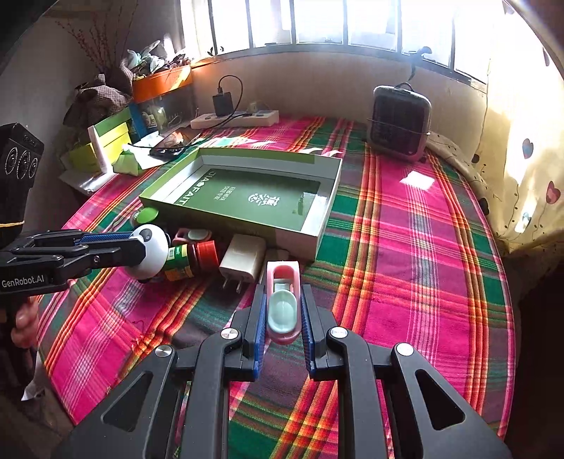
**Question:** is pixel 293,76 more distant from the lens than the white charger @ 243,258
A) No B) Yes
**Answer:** B) Yes

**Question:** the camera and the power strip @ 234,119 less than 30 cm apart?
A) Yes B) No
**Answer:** B) No

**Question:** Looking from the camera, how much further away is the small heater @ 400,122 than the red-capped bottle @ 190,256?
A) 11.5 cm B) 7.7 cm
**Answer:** A) 11.5 cm

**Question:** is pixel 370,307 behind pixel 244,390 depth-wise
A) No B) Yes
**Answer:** B) Yes

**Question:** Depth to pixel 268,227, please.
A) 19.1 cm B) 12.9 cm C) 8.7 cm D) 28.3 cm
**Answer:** A) 19.1 cm

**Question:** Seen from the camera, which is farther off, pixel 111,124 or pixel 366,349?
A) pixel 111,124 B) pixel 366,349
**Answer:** A) pixel 111,124

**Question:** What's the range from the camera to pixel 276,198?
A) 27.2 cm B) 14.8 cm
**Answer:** A) 27.2 cm

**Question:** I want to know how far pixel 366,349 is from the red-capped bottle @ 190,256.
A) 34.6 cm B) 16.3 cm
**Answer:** B) 16.3 cm

